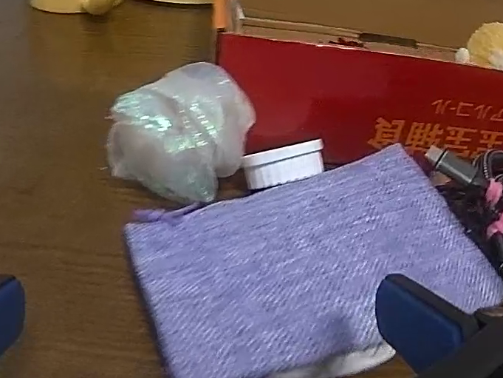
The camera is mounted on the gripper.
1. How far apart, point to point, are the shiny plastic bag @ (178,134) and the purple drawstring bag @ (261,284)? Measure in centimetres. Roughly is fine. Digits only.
8
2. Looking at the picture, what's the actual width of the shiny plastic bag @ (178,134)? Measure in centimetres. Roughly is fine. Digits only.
6
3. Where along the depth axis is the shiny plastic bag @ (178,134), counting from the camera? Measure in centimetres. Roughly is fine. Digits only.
24
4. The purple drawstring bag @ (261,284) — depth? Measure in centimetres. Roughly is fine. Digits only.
20
